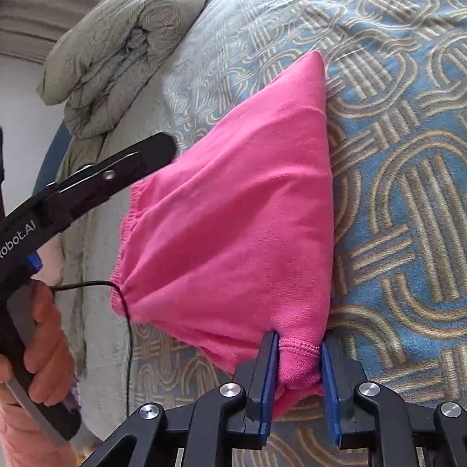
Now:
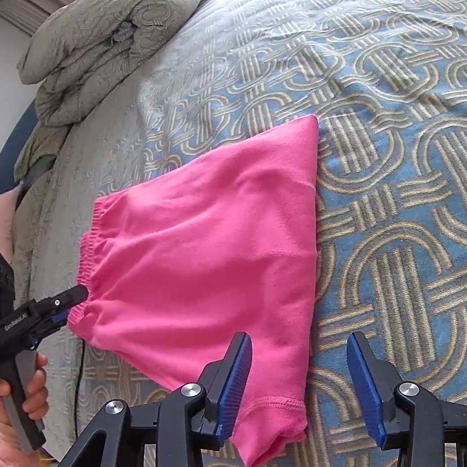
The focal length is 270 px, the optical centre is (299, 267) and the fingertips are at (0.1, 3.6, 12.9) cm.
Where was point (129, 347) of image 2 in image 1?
[162, 313]
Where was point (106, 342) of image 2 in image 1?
[143, 315]
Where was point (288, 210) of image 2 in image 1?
[300, 140]
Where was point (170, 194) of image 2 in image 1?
[194, 160]
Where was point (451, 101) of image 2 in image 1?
[456, 18]
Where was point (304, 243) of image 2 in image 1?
[315, 165]
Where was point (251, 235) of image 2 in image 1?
[267, 170]
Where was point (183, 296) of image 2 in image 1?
[206, 248]
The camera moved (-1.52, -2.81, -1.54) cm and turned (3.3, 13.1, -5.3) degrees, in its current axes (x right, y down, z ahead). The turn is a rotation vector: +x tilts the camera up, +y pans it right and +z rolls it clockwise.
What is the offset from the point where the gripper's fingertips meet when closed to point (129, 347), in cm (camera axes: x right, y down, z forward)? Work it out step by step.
In image 1: (162, 313)
Lens distortion: too large to triangulate
Depth ≈ 16.6 cm
Right of the camera ≈ -12.7 cm
Down from the camera ≈ 6.0 cm
Offset = (right, down, depth) − fingertips = (-12.7, 6.0, 16.6) − (0.1, 3.6, 12.9) = (-12.8, 2.4, 3.7) cm
Would closing now pinch that exact spot? no
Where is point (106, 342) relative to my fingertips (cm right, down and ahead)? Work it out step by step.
In image 1: (143, 315)
Lens distortion: too large to triangulate
Depth ≈ 17.8 cm
Right of the camera ≈ -16.2 cm
Down from the camera ≈ 6.3 cm
Offset = (right, down, depth) − fingertips = (-16.2, 6.3, 17.8) − (0.1, 3.6, 12.9) = (-16.3, 2.7, 4.9) cm
Would closing now pinch that exact spot? no
